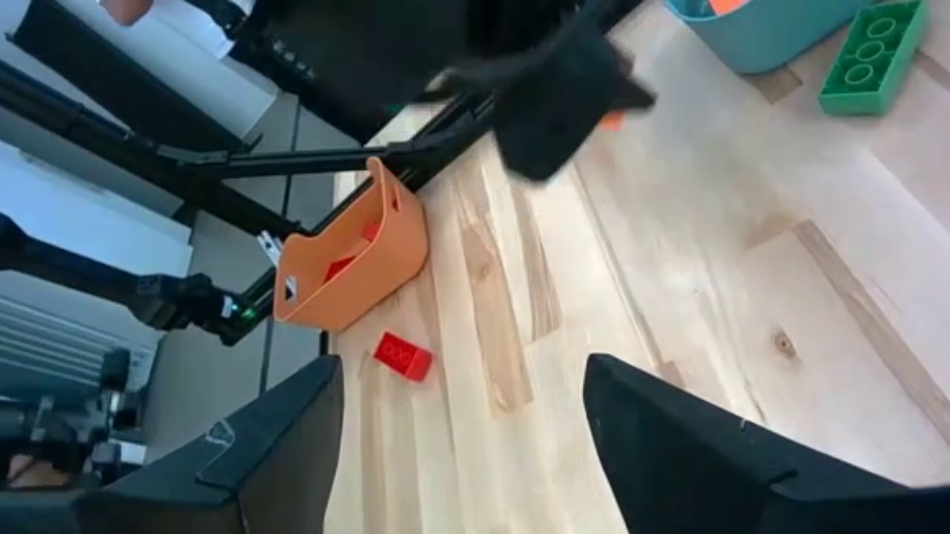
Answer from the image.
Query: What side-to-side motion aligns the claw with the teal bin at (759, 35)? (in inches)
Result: Best guess: 8.2 inches right.
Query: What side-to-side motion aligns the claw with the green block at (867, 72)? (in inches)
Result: Best guess: 10.0 inches right.
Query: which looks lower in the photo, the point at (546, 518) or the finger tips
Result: In the photo, the point at (546, 518) appears lower than the finger tips.
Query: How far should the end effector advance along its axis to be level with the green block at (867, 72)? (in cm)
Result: It's 24.7 centimetres.
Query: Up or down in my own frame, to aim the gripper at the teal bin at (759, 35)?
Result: It's up.
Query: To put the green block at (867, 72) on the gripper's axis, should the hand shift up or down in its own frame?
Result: The gripper should go up.
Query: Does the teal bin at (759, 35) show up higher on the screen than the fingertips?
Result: Yes.
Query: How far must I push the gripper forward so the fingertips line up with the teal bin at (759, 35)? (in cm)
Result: Approximately 28.9 centimetres.
